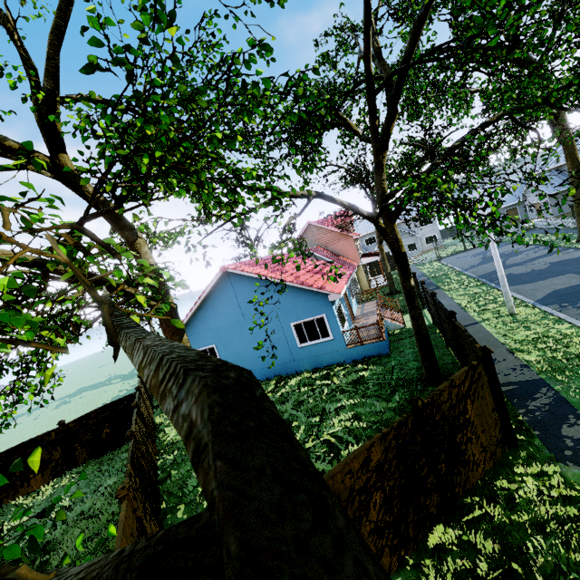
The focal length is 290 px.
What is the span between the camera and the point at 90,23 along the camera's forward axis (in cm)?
230

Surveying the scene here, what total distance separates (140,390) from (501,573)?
1533cm

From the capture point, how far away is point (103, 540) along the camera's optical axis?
2.34 m

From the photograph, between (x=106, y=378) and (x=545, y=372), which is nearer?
(x=545, y=372)

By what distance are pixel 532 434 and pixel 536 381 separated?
8.33 feet

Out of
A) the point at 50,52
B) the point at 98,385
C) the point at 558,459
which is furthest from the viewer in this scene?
the point at 98,385

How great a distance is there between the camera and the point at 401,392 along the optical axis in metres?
10.5

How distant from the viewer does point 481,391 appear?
675cm

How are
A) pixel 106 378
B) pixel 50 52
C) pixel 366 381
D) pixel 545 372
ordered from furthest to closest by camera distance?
pixel 106 378, pixel 366 381, pixel 545 372, pixel 50 52

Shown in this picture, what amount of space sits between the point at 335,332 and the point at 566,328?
9400 millimetres

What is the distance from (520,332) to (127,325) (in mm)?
15619

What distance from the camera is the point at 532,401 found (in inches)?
330

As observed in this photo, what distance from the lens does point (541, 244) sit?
27234mm

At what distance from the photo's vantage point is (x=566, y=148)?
21328 millimetres

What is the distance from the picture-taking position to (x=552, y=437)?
23.2 ft

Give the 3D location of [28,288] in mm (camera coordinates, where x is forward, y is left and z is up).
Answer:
(1816, 1638, 9)

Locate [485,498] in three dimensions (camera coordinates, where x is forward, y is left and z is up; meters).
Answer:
(6.22, -4.19, -4.48)

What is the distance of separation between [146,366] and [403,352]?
14.9m

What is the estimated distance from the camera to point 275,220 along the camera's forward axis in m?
6.05

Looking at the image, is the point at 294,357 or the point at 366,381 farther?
the point at 294,357

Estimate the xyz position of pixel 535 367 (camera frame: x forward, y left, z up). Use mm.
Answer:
(9828, -8308, -2626)

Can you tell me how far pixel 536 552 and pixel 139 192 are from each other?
30.3ft

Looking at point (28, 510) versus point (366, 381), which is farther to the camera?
point (366, 381)
